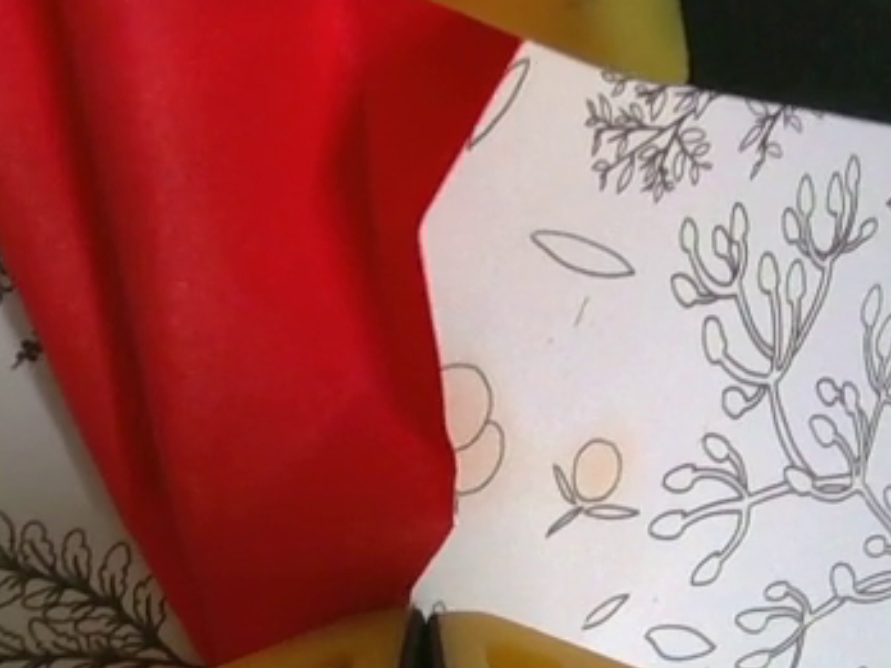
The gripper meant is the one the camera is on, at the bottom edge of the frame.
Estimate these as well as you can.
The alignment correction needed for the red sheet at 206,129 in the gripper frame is 1.7 cm to the left and 4.9 cm up.
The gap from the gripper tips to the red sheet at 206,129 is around 5.2 cm.
